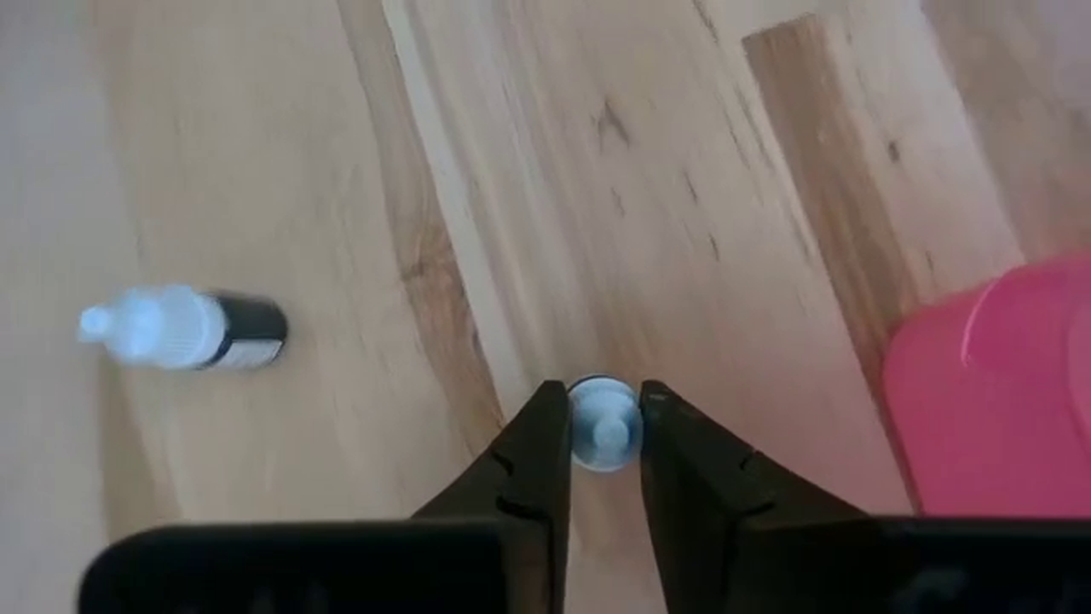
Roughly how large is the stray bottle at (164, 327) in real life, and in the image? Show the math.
Actual size ≈ 4.8 cm
Endpoints: (80, 327), (287, 327)
Apparent size = 287 − 80 = 207 px
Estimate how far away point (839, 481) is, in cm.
13.2
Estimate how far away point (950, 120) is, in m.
0.135
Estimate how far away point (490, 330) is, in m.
0.145
